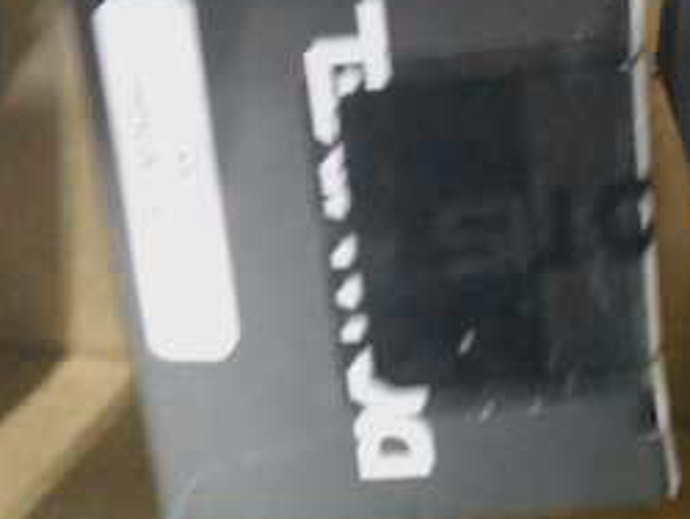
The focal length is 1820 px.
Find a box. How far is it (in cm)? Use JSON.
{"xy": [373, 114], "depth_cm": 15.5}
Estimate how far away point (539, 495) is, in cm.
17.1
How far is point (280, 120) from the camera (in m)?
0.16
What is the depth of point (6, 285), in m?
0.22
